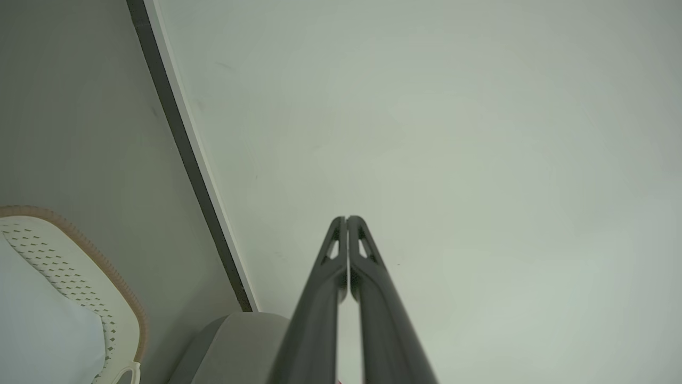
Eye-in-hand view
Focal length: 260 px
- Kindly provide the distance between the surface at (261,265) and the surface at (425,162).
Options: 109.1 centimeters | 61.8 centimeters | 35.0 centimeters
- 61.8 centimeters
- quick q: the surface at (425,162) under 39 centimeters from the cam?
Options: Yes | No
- No
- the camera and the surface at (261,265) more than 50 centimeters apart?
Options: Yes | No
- Yes
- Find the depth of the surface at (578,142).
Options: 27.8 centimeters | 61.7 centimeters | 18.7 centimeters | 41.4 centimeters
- 61.7 centimeters
